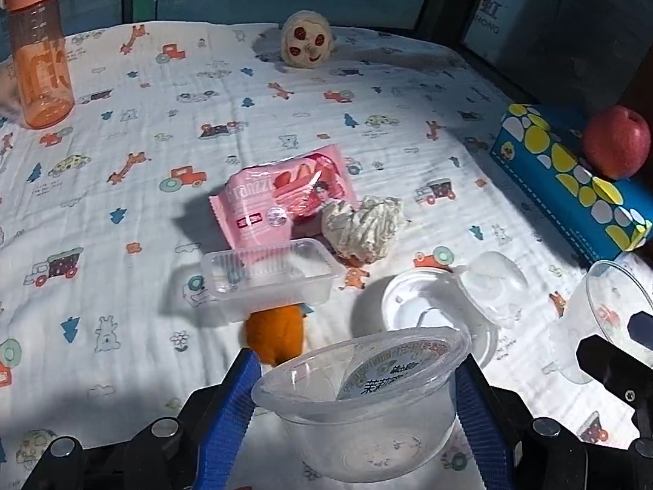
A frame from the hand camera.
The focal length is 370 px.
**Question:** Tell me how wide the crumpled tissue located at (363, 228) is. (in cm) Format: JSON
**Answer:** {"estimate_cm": 5.6}

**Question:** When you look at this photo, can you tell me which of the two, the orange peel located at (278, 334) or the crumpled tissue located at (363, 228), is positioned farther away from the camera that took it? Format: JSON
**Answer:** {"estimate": "crumpled tissue"}

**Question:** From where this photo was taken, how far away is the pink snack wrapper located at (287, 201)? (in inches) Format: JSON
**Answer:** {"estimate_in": 11.7}

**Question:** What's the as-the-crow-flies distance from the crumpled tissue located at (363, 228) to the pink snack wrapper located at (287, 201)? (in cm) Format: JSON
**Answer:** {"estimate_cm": 7.2}

